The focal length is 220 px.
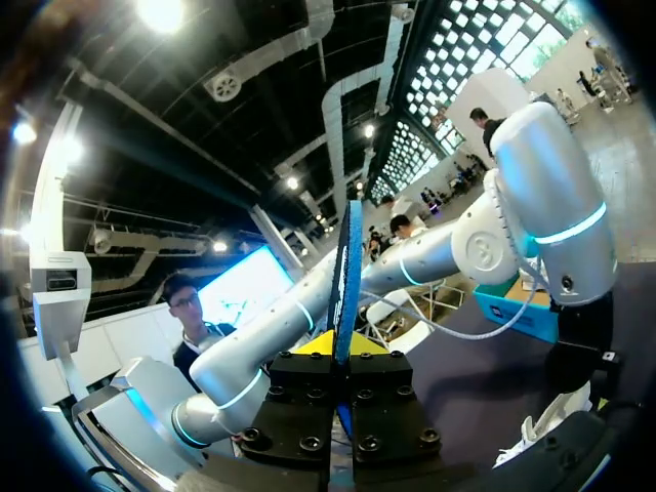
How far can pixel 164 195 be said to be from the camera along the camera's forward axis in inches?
148.69

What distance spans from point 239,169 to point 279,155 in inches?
49.27

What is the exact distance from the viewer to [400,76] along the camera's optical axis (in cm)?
496.1

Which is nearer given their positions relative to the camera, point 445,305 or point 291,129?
point 445,305

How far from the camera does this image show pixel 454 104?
165.22 inches

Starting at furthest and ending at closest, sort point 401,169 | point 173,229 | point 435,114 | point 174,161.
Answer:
point 401,169
point 435,114
point 173,229
point 174,161

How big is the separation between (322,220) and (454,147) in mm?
5508

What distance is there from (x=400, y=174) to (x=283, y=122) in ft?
16.213

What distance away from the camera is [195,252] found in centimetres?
592.5

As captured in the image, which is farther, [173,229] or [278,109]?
[173,229]

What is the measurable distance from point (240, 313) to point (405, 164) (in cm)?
783.2

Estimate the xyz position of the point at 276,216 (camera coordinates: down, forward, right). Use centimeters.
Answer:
(-128.6, 758.9, -243.1)

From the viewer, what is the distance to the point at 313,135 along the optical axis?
18.441 feet

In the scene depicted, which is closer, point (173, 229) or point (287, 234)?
point (173, 229)

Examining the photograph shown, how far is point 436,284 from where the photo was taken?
2211mm

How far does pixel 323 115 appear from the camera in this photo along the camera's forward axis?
508.3cm

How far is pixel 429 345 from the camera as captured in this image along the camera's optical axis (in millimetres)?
824

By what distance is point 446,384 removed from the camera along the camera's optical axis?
549 mm

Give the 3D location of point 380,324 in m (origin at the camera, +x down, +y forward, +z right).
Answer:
(1.098, 3.109, 0.578)

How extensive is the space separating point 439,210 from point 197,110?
7742 millimetres

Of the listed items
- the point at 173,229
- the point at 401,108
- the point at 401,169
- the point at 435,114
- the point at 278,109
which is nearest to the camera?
the point at 278,109

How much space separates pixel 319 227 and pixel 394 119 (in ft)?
16.764

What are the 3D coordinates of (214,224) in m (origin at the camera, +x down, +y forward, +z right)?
(-0.858, 5.993, -4.077)
